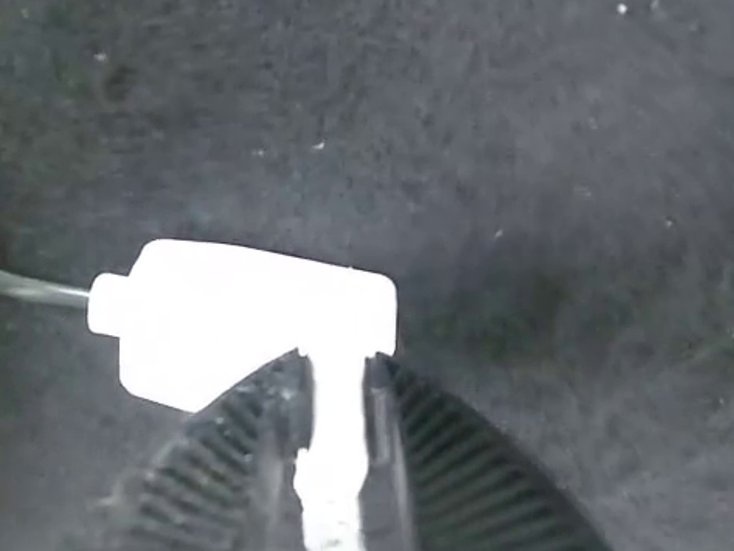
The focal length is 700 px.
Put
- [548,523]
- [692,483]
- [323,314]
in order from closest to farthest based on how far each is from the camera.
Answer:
[548,523] → [323,314] → [692,483]

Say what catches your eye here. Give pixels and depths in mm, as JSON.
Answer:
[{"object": "outlet socket", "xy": [244, 325], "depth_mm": 134}, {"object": "white two-prong plug", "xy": [332, 494], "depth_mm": 126}]

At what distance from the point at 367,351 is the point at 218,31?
0.06 metres

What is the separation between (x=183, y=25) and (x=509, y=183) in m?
0.06

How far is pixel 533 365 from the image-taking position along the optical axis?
14.5cm

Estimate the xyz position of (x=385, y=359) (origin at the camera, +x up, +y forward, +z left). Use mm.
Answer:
(-16, 130, -3)

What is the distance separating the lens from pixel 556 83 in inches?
4.50

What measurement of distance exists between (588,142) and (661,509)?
95mm

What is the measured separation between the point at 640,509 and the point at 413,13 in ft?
0.41

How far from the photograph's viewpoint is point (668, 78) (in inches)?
4.44

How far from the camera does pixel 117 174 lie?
13.0 cm

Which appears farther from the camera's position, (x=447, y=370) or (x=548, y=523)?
(x=447, y=370)

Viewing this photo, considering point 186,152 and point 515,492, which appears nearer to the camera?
point 515,492

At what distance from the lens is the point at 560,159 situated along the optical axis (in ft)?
0.40

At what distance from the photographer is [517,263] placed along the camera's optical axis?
5.23 inches

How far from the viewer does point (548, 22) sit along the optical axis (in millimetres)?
109

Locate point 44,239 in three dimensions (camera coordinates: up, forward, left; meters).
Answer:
(0.007, 0.138, 0.063)

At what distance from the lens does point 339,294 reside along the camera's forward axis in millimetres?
135
